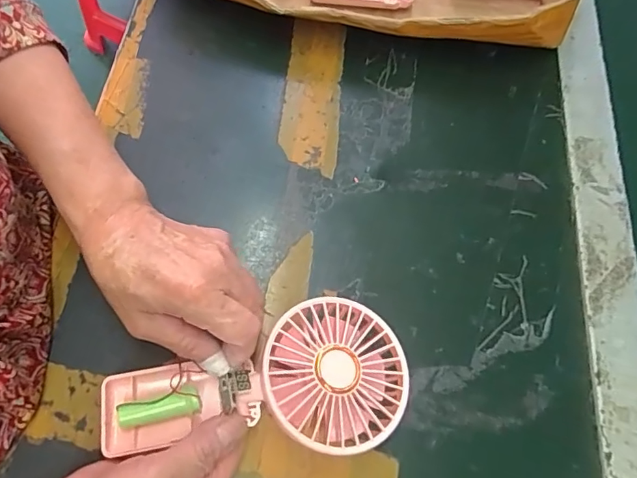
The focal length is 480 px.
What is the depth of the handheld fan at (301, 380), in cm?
29.4
